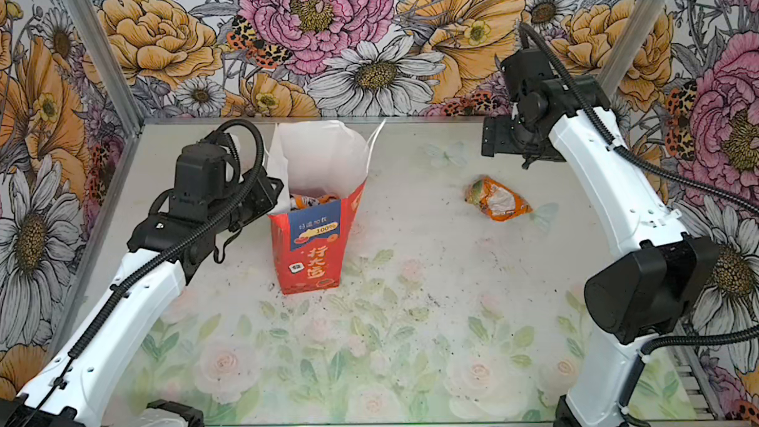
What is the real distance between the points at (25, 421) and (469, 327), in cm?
71.5
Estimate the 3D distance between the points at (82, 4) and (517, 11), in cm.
92.6
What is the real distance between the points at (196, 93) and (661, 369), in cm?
115.2
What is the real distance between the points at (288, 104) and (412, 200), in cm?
41.4
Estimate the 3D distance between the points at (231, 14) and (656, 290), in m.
0.916
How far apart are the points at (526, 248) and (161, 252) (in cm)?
77.8
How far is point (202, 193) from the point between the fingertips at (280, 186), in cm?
21.7
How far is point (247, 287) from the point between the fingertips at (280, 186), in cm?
26.8
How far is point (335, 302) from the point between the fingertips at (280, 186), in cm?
27.7
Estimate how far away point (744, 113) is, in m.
0.797
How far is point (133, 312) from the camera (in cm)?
48.0
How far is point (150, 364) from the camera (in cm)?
85.2
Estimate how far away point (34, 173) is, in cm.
87.4
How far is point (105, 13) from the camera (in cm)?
103.6
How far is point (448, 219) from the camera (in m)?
1.047
